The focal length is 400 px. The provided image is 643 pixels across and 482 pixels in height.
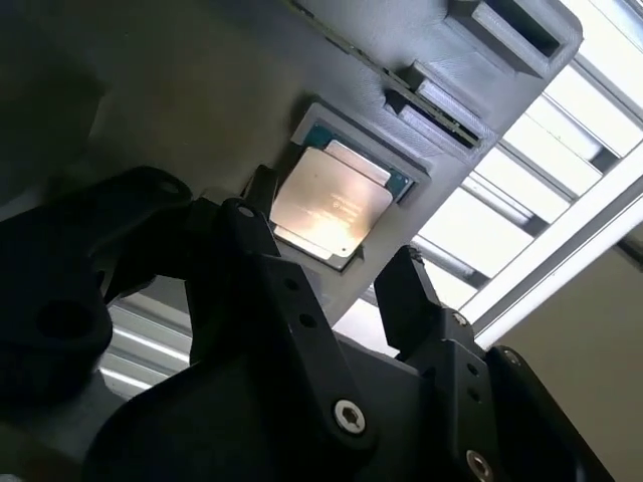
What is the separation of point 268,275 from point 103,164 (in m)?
0.12

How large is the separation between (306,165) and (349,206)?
0.081ft

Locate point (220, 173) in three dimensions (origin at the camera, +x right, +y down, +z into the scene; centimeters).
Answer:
(-4.3, -2.9, 17.2)

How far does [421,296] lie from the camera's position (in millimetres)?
126

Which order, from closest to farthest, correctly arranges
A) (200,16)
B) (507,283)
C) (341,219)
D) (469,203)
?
(200,16)
(341,219)
(469,203)
(507,283)

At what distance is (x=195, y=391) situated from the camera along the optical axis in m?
0.06

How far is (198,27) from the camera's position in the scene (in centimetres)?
14.2

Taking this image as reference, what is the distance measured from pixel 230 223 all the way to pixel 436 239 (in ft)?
0.41

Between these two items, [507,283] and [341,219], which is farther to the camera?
[507,283]

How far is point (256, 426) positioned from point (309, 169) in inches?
4.28

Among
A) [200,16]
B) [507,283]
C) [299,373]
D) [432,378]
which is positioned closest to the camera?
[299,373]

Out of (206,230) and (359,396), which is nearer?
(359,396)

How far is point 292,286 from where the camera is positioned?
0.09m

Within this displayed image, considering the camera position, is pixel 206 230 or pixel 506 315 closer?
pixel 206 230

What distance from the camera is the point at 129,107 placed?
0.515 feet

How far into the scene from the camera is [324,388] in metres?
0.07

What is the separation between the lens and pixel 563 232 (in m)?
0.20

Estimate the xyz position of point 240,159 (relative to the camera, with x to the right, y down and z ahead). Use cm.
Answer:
(-3.4, -3.4, 16.8)

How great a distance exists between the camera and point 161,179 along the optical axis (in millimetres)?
104

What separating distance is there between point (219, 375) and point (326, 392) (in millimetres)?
19

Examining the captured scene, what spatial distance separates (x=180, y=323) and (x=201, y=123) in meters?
0.12

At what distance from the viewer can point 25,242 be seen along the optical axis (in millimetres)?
68

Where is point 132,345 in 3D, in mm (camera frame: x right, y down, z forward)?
(-113, 63, 236)
